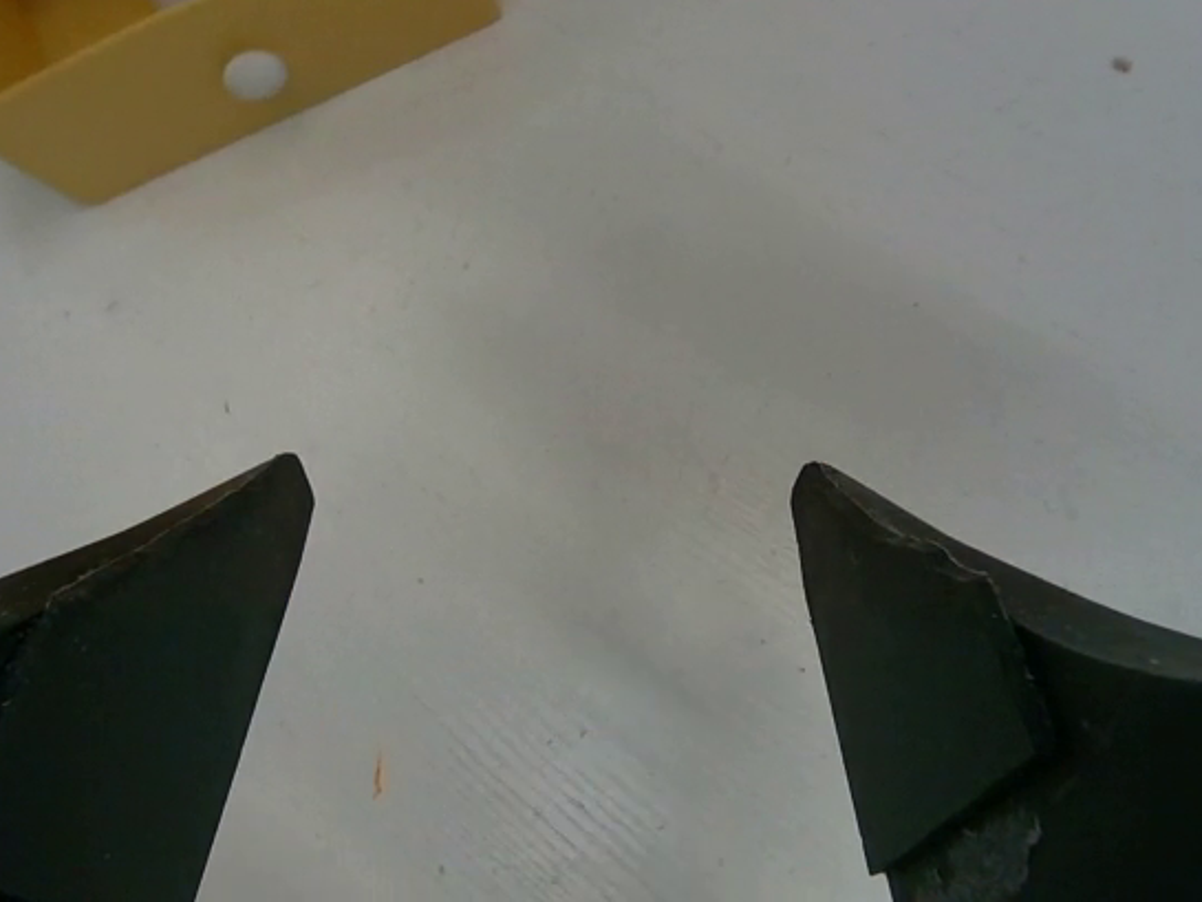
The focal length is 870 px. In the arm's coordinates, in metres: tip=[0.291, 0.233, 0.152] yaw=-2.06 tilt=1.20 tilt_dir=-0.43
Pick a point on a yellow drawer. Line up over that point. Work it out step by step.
Yellow drawer: pixel (91, 87)
Going straight down, the gripper lands at: (626, 566)
Offset right in the picture: about -0.171 m
Offset up in the picture: about 0.150 m
Picture right, in the arm's axes = (cos(yaw), sin(yaw)) = (cos(-2.06), sin(-2.06)) = (-0.470, -0.883)
Picture up, in the arm's axes = (-sin(yaw), cos(yaw)) = (0.883, -0.470)
Move = offset right * picture right + offset up * picture up = -0.171 * (-0.470, -0.883) + 0.150 * (0.883, -0.470) = (0.213, 0.080) m
New position = tip + move = (0.291, 0.233) + (0.213, 0.080) = (0.504, 0.313) m
Distance to move = sqrt(0.213^2 + 0.080^2) = 0.228 m
Lined up to begin with (within 0.02 m)? 0.228 >= 0.02, so no
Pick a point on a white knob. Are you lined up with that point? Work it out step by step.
White knob: pixel (254, 76)
Going straight down, the gripper lands at: (626, 566)
Offset right in the picture: about -0.126 m
Offset up in the picture: about 0.165 m
Picture right, in the arm's axes = (cos(yaw), sin(yaw)) = (cos(-2.06), sin(-2.06)) = (-0.470, -0.883)
Picture up, in the arm's axes = (-sin(yaw), cos(yaw)) = (0.883, -0.470)
Move = offset right * picture right + offset up * picture up = -0.126 * (-0.470, -0.883) + 0.165 * (0.883, -0.470) = (0.205, 0.034) m
New position = tip + move = (0.291, 0.233) + (0.205, 0.034) = (0.496, 0.267) m
Distance to move = sqrt(0.205^2 + 0.034^2) = 0.208 m
Lined up (within 0.02 m)? 0.208 >= 0.02, so no
